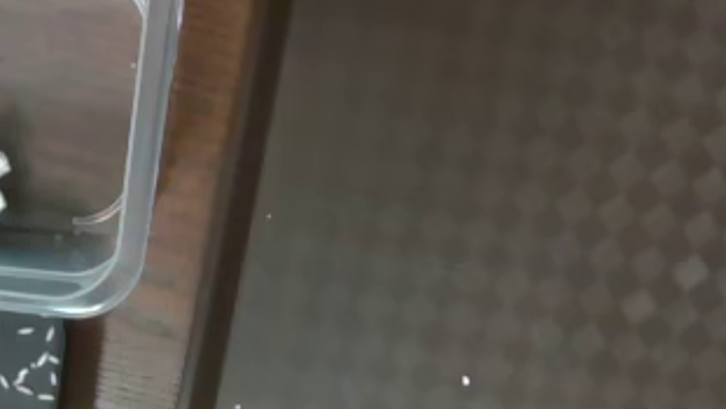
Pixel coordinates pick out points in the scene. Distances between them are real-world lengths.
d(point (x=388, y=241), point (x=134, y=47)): 13 centimeters
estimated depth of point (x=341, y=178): 31 centimeters
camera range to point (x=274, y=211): 31 centimeters
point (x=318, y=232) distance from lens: 31 centimeters
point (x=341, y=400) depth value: 31 centimeters
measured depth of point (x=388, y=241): 31 centimeters
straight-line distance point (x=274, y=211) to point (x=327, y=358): 6 centimeters
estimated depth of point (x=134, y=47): 29 centimeters
